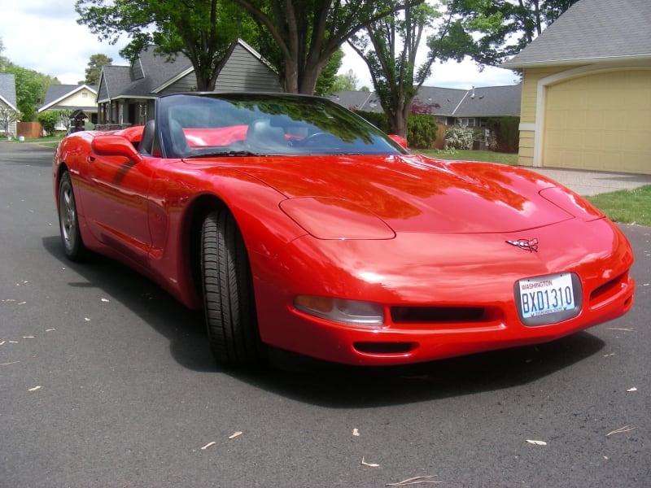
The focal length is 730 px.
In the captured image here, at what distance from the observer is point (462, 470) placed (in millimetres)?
2270

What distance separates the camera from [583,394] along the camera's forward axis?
288 centimetres

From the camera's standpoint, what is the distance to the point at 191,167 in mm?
3568

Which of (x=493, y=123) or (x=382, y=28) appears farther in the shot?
(x=493, y=123)

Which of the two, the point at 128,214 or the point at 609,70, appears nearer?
the point at 128,214

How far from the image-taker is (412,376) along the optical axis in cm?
305

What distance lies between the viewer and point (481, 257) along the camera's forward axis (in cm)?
278

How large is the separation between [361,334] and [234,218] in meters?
0.78

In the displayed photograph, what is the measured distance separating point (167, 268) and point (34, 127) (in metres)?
66.3

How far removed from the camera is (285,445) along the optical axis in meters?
2.46

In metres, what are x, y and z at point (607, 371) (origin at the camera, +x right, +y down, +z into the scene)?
(1.22, 0.55, 3.15)

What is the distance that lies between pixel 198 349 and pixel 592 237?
1884 mm

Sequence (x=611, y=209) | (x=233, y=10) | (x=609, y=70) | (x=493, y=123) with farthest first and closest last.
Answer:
(x=493, y=123) → (x=233, y=10) → (x=609, y=70) → (x=611, y=209)

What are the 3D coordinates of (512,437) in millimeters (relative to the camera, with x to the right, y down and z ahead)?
(642, 668, 2496)

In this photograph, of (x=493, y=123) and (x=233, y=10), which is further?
(x=493, y=123)

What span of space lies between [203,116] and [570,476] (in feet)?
9.24

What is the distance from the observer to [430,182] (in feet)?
11.2

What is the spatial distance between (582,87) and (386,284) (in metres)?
16.8

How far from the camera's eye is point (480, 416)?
268 cm

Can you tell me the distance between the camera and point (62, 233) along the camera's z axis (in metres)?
5.75

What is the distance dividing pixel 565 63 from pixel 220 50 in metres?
14.9

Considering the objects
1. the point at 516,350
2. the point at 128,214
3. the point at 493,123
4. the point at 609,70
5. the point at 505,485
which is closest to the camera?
the point at 505,485

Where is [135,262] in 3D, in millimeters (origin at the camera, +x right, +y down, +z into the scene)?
(-1069, 103, 4082)
